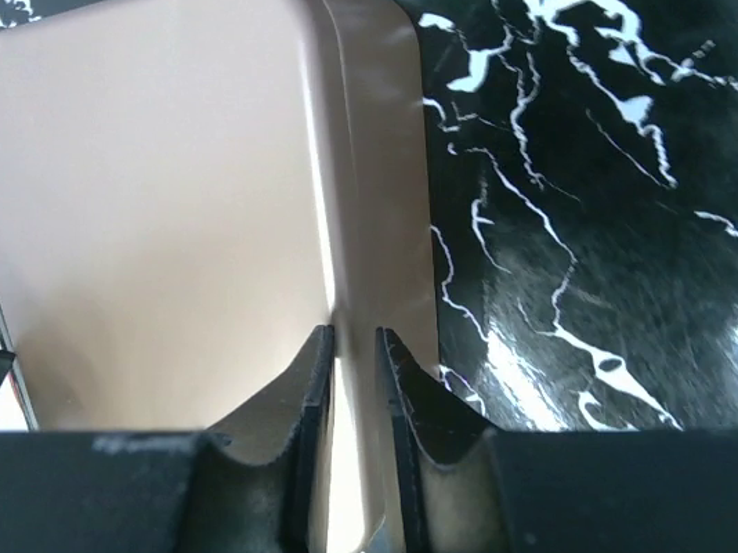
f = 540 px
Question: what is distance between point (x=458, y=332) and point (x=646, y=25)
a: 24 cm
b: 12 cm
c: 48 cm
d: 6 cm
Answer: b

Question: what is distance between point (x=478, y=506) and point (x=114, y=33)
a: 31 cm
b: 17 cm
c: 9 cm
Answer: b

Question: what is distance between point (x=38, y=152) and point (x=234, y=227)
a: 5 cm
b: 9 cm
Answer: b

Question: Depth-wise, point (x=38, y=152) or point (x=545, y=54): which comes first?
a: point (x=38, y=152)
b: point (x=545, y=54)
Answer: b

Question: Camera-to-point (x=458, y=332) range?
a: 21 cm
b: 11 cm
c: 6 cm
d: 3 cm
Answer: a

